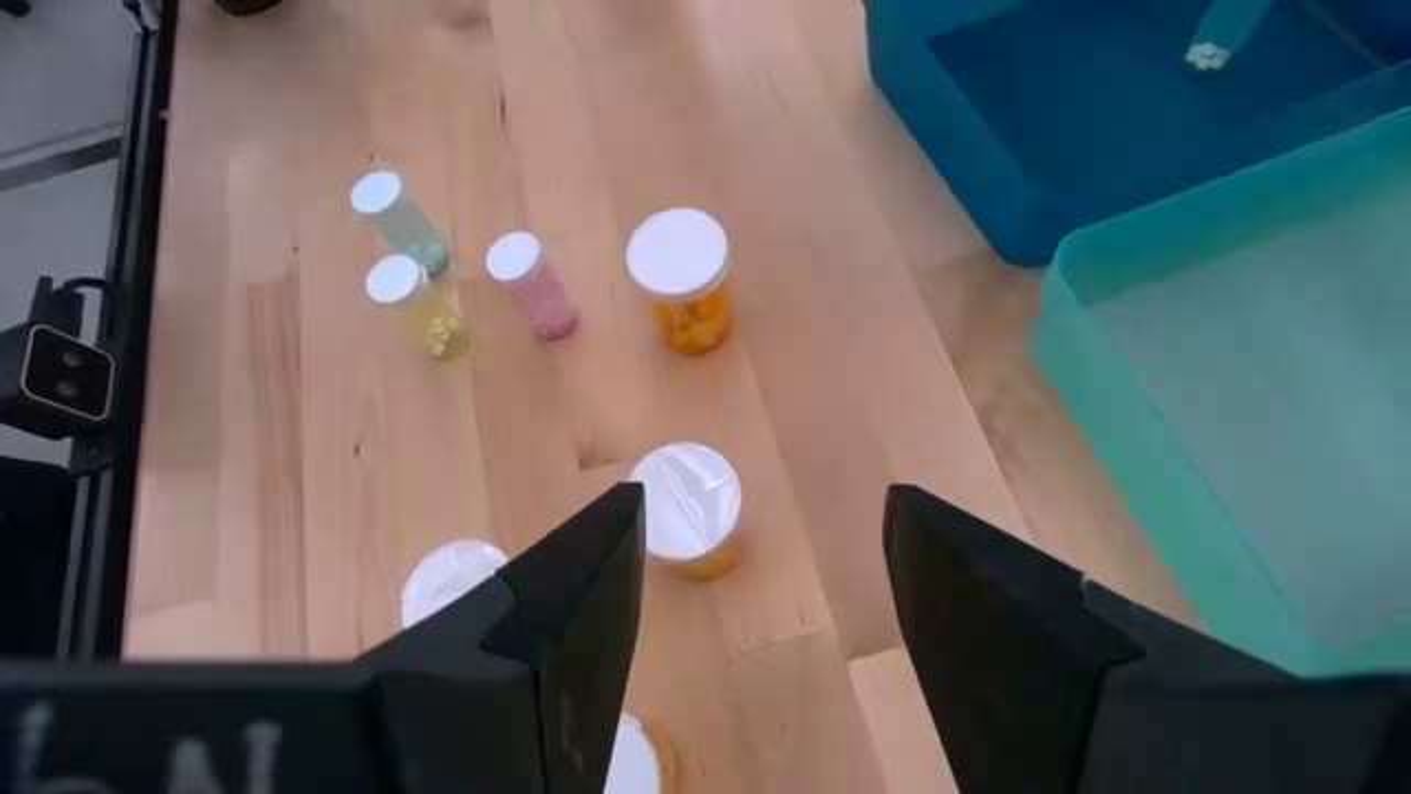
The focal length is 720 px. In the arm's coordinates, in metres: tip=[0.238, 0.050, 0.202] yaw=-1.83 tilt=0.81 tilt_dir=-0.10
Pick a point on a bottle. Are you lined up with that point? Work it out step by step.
Bottle: pixel (516, 265)
Spot straight below the gripper: (816, 658)
Error right in the picture ~ -0.122 m
Error up in the picture ~ 0.162 m
Picture right, in the arm's axes = (cos(yaw), sin(yaw)) = (cos(-1.83), sin(-1.83)) = (-0.256, -0.967)
Picture up, in the arm's axes = (-sin(yaw), cos(yaw)) = (0.967, -0.256)
Move = error right * picture right + error up * picture up = -0.122 * (-0.256, -0.967) + 0.162 * (0.967, -0.256) = (0.188, 0.077) m
New position = tip + move = (0.238, 0.050) + (0.188, 0.077) = (0.426, 0.127) m
Length of the move = sqrt(0.188**2 + 0.077**2) = 0.203 m
Lined up (within 0.02 m)? 0.203 >= 0.02, so no
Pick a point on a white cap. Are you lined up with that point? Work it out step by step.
White cap: pixel (677, 245)
Spot straight below the gripper: (816, 658)
Error right in the picture ~ -0.048 m
Error up in the picture ~ 0.165 m
Picture right, in the arm's axes = (cos(yaw), sin(yaw)) = (cos(-1.83), sin(-1.83)) = (-0.256, -0.967)
Picture up, in the arm's axes = (-sin(yaw), cos(yaw)) = (0.967, -0.256)
Move = error right * picture right + error up * picture up = -0.048 * (-0.256, -0.967) + 0.165 * (0.967, -0.256) = (0.172, 0.004) m
New position = tip + move = (0.238, 0.050) + (0.172, 0.004) = (0.410, 0.054) m
Length of the move = sqrt(0.172**2 + 0.004**2) = 0.172 m
Lined up (within 0.02 m)? 0.172 >= 0.02, so no
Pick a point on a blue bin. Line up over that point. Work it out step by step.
Blue bin: pixel (1070, 124)
Spot straight below the gripper: (816, 658)
Error right in the picture ~ 0.157 m
Error up in the picture ~ 0.278 m
Picture right, in the arm's axes = (cos(yaw), sin(yaw)) = (cos(-1.83), sin(-1.83)) = (-0.256, -0.967)
Picture up, in the arm's axes = (-sin(yaw), cos(yaw)) = (0.967, -0.256)
Move = error right * picture right + error up * picture up = 0.157 * (-0.256, -0.967) + 0.278 * (0.967, -0.256) = (0.229, -0.223) m
New position = tip + move = (0.238, 0.050) + (0.229, -0.223) = (0.467, -0.173) m
Length of the move = sqrt(0.229**2 + (-0.223)**2) = 0.320 m
Already lined up (within 0.02 m)? 0.320 >= 0.02, so no
